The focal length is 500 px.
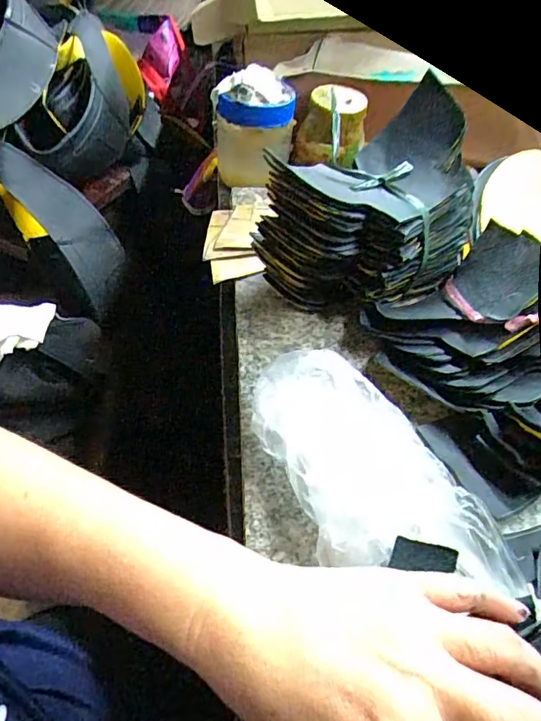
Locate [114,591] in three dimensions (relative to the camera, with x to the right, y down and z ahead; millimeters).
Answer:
(-68, 101, 218)

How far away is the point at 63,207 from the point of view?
25.06 inches

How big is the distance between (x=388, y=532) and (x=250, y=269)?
24.4 cm

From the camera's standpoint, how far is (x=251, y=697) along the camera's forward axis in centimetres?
19.2

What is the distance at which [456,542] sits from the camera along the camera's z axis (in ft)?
0.82

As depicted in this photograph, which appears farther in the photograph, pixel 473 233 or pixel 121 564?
pixel 473 233

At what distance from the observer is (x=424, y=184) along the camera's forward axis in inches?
15.04

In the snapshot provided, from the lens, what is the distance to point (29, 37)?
0.66m

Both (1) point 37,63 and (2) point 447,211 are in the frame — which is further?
(1) point 37,63

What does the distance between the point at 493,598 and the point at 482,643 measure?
0.092 feet

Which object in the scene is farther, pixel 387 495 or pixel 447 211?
pixel 447 211

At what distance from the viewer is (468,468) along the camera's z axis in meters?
0.29

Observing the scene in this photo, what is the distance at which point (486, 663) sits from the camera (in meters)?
0.20

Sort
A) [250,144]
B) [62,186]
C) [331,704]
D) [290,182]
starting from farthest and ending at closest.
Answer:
[62,186] > [250,144] > [290,182] > [331,704]

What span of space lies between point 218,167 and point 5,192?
28.1 cm

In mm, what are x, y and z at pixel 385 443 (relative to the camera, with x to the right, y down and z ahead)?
(63, 46, 273)

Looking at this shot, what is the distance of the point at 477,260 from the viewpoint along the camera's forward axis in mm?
380

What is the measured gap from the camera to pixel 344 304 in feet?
1.25

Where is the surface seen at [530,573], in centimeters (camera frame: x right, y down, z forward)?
(13.9, 11.4, 26.6)

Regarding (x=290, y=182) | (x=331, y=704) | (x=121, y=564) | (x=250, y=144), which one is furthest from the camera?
(x=250, y=144)

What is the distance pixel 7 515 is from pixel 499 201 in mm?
470

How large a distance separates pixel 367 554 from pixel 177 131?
2.942ft

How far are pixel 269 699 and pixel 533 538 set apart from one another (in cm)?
17.4
